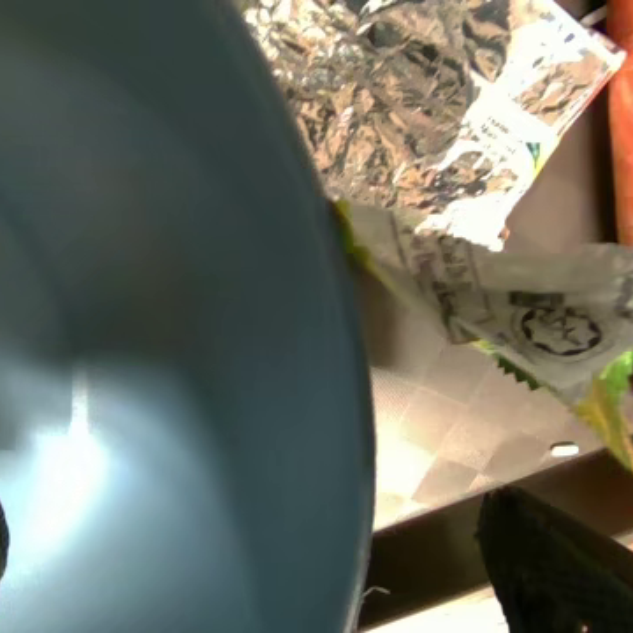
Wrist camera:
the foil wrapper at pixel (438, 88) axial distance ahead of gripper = 30 mm
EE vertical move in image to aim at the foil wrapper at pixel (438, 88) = Up
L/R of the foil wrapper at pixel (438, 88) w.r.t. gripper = Right
